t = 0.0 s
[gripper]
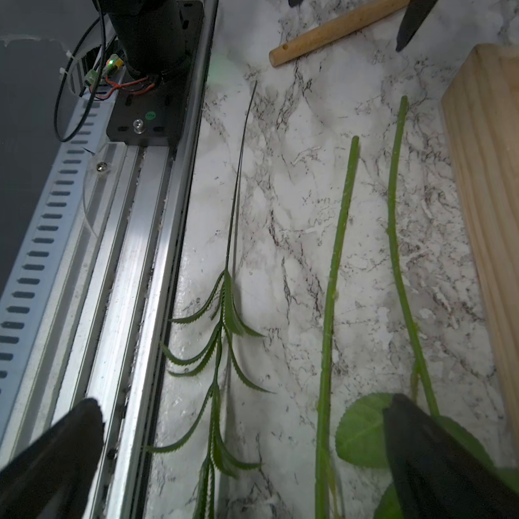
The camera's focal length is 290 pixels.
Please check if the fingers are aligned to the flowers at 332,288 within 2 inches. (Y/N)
N
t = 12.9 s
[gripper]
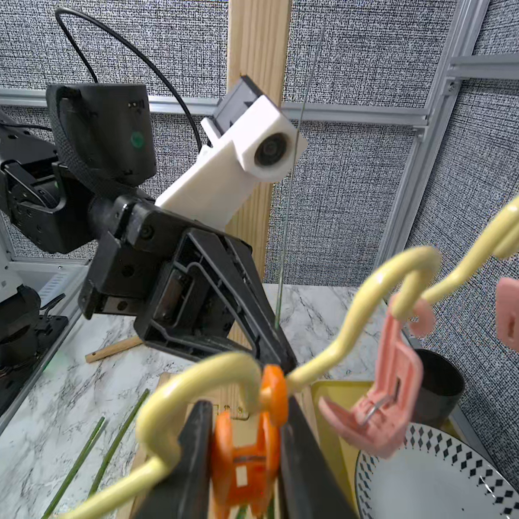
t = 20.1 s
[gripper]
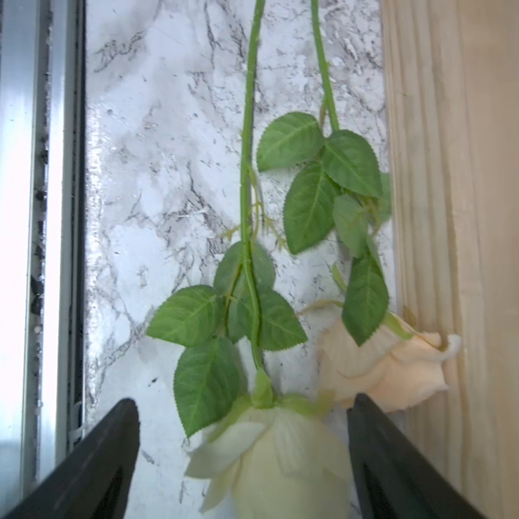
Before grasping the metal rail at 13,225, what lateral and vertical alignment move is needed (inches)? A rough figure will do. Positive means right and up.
[-6, 1]
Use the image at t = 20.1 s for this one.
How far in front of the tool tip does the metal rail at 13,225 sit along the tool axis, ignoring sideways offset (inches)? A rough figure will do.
4
